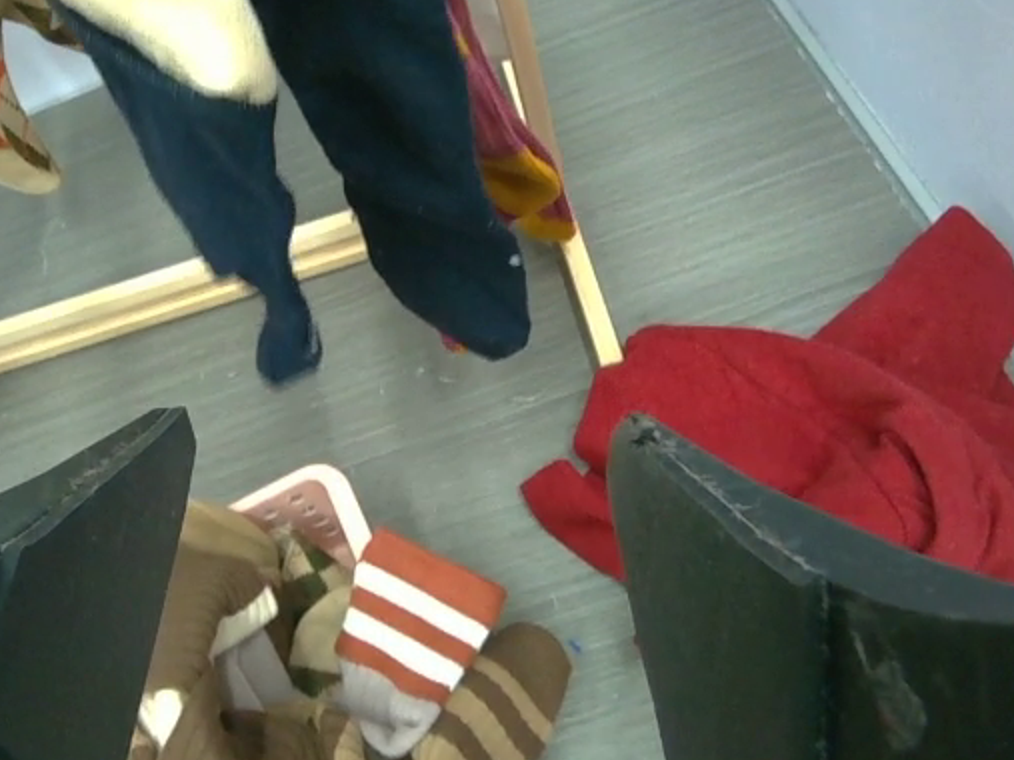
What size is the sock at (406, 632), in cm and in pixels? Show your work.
True size ≈ 7.3 cm
Opposite edges: (361, 724), (443, 560)
Size in pixels = √((443 - 361)² + (724 - 560)²) = 183 px
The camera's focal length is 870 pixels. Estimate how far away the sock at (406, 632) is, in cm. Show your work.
Depth = focal length · true size / size in pixels = 870 · 7.3 / 183 = 34.7 cm
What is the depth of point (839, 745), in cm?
7.1
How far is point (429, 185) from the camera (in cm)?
27.5
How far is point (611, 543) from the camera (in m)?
0.43
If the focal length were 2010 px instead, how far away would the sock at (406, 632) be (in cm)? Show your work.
Depth = focal length · true size / size in pixels = 2010 · 7.3 / 183 = 80.2 cm
